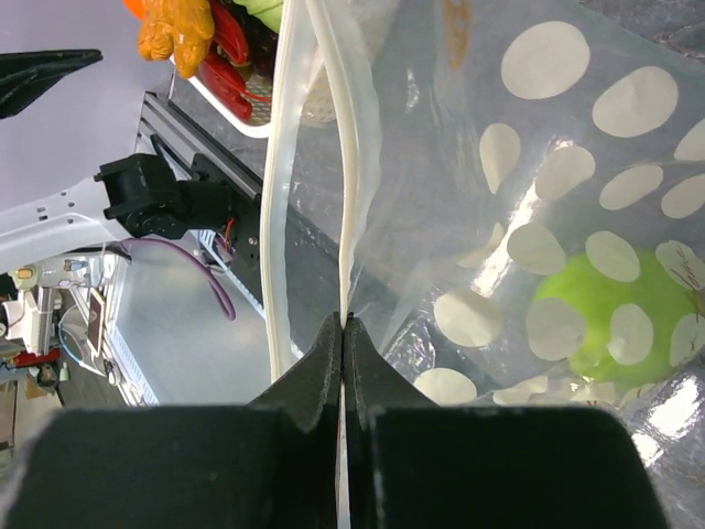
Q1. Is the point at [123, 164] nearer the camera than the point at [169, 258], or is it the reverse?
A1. the point at [123, 164]

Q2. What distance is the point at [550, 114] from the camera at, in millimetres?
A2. 301mm

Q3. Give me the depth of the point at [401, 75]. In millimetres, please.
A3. 379mm

